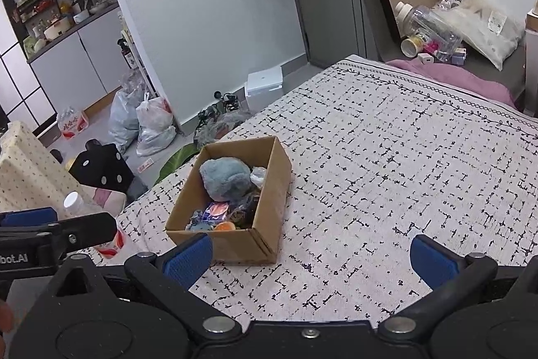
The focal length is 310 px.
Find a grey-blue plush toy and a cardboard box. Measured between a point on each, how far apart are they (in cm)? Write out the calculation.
Grey-blue plush toy: pixel (226, 177), depth ≈ 50.8 cm
Cardboard box: pixel (256, 244), depth ≈ 40.6 cm
Difference across the image ≈ 11.0 cm
Depth difference = 50.8 − 40.6 = 10.2 cm
Straight-line distance = √(difference across the image² + depth difference²) = √(11.0² + 10.2²) = 15.0 cm
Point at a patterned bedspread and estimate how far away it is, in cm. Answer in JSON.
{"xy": [394, 155], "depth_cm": 56.6}
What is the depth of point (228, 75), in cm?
163.1
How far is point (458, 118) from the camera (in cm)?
59.7
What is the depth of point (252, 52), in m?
1.661
